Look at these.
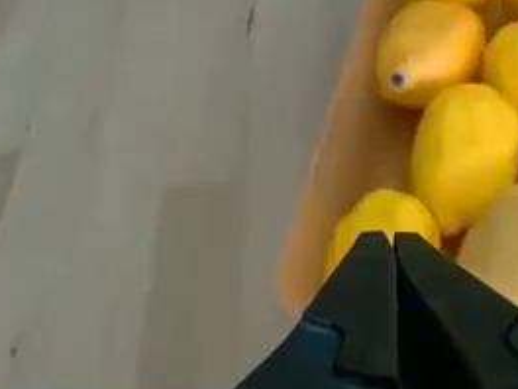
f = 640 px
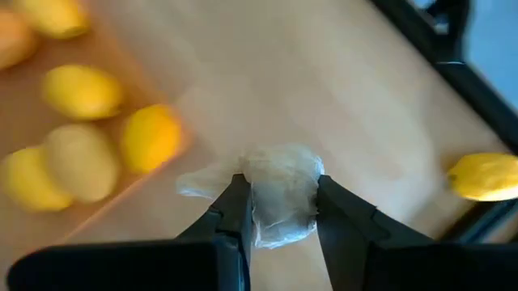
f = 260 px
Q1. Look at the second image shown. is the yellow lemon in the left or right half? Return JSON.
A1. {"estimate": "left"}

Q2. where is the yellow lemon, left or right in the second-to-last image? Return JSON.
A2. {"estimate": "right"}

